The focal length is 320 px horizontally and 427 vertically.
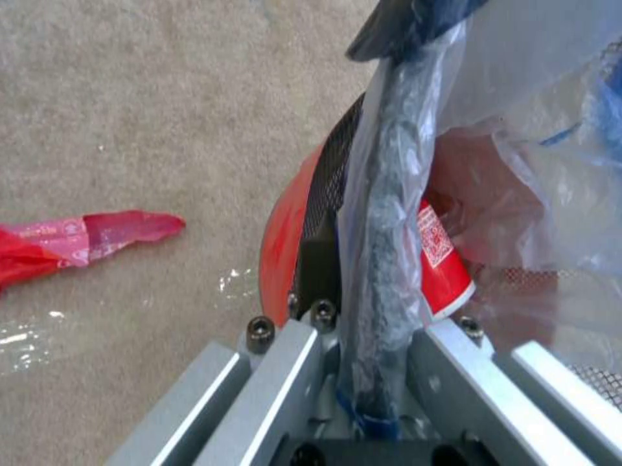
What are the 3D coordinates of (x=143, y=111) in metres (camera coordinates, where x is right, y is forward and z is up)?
(-0.242, 0.463, 0.131)

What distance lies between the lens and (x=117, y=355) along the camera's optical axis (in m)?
0.361

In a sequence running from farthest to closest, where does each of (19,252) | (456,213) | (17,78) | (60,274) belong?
(17,78)
(60,274)
(19,252)
(456,213)

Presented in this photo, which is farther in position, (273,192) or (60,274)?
(273,192)

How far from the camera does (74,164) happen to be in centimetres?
40.6

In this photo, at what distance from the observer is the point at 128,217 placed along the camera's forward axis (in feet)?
1.279

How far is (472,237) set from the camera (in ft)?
0.732

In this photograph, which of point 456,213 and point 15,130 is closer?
point 456,213

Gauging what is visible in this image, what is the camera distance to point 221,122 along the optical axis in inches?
19.95

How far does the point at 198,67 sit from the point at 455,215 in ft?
1.486

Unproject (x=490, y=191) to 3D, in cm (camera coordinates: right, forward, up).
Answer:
(11.9, 20.8, 2.0)

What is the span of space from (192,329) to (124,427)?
0.103m

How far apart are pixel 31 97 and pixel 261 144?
0.995 feet

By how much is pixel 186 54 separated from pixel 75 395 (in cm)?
39.8

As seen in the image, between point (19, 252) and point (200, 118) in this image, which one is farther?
point (200, 118)

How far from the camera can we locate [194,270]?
0.422 meters

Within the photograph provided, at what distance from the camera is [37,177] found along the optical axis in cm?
38.5

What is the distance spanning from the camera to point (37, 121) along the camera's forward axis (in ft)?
1.323

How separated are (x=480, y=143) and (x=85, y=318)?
41.3 cm

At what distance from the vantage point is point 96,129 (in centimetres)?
42.9

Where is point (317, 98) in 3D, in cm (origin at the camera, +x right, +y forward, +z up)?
(1.6, 60.1, 19.0)

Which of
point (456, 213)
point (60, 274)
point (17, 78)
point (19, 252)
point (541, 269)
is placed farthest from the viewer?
point (17, 78)

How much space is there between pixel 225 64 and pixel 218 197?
194 mm
